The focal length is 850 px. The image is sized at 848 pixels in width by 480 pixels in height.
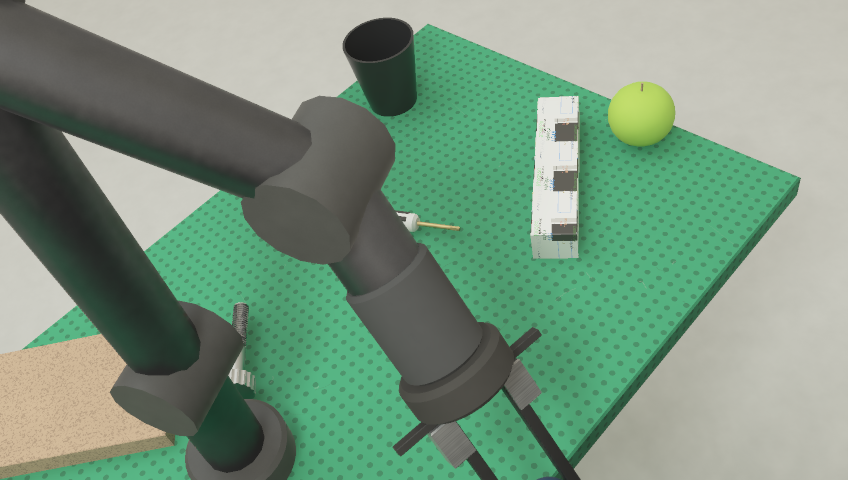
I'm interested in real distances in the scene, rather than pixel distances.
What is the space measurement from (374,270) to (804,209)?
4.961ft

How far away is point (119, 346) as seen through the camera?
58.1 centimetres

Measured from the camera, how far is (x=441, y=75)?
1.073 m

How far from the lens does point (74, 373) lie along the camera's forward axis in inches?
33.04

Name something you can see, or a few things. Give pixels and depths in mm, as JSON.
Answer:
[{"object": "cup", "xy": [390, 74], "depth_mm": 980}]

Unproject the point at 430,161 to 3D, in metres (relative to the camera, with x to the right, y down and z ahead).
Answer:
(0.007, -0.090, 0.977)

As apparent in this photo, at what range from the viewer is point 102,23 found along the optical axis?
8.975 feet

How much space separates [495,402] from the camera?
764mm

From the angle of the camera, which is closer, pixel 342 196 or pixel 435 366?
pixel 342 196

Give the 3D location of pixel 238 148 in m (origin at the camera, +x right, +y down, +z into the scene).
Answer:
(-0.102, -0.050, 0.470)

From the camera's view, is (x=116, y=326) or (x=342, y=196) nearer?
(x=342, y=196)

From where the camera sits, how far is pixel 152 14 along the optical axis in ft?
8.919

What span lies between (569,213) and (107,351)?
47.9cm

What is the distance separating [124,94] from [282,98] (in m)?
1.928

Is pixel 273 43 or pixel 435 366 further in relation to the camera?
pixel 273 43

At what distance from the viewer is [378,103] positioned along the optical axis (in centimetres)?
102.3

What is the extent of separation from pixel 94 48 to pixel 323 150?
13.3cm

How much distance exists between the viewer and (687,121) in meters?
2.005
